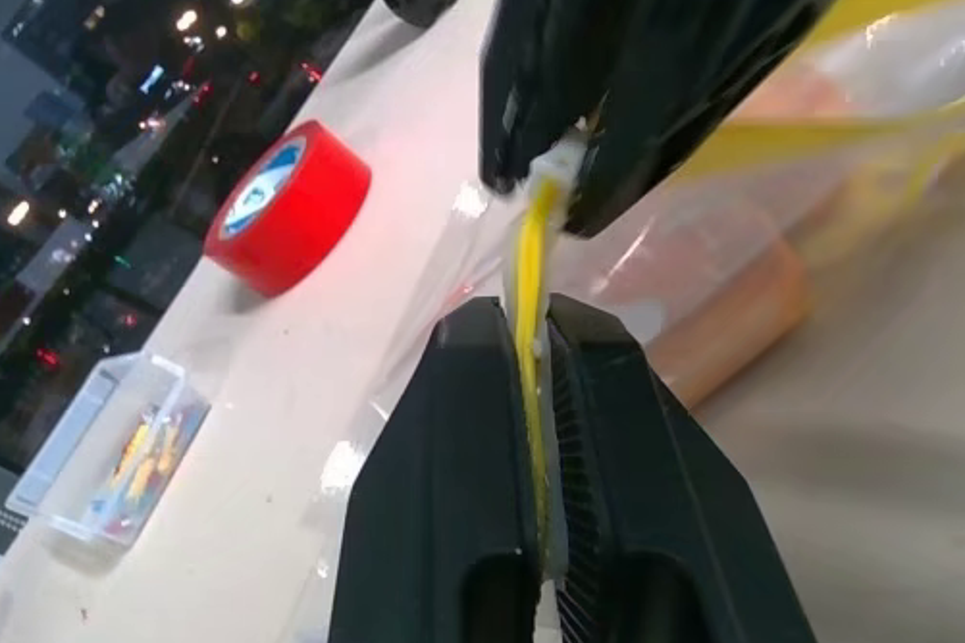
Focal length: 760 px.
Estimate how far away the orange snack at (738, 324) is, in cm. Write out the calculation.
True size ≈ 1.7 cm
Endpoints: (713, 295), (761, 352)
Apparent size = sqrt((761 - 713)^2 + (352 - 295)^2) = 75 px
Depth = focal length * true size / apparent size = 760 * 1.7 / 75 = 17.2 cm
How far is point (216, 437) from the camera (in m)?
0.388
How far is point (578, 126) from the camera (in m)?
0.089
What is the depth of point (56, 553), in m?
0.451
